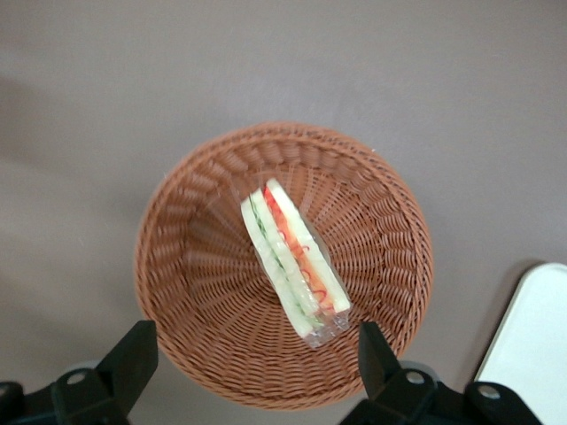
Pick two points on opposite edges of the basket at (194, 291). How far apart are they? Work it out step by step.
Actual size: about 28.9 cm
Edge pixels: (173, 361), (391, 170)
Size in the image = sqrt((391 - 173)^2 + (361 - 170)^2) = 290 px
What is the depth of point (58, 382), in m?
0.102
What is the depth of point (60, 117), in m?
0.369
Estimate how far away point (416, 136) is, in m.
0.369
